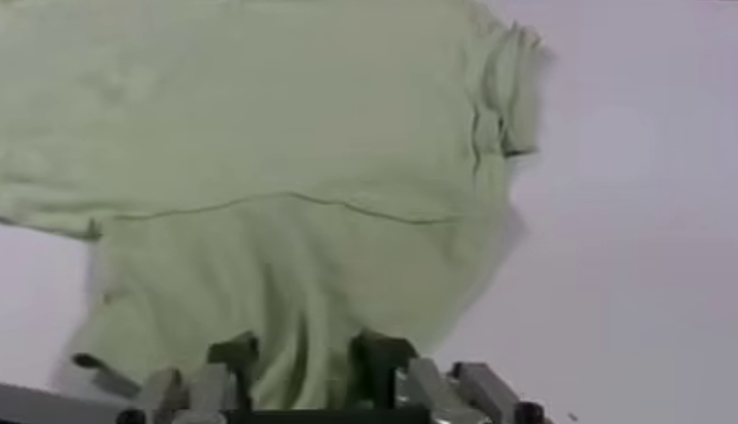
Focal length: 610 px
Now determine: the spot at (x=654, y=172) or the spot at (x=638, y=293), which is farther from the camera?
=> the spot at (x=654, y=172)
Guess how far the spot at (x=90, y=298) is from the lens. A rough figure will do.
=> approx. 291 mm
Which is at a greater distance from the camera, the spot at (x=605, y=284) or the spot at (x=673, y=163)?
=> the spot at (x=673, y=163)
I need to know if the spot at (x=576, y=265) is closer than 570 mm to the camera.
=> yes
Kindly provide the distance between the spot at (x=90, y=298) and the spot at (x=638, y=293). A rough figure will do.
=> approx. 271 mm
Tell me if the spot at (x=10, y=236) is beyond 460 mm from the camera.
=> no
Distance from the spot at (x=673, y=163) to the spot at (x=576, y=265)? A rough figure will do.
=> approx. 127 mm
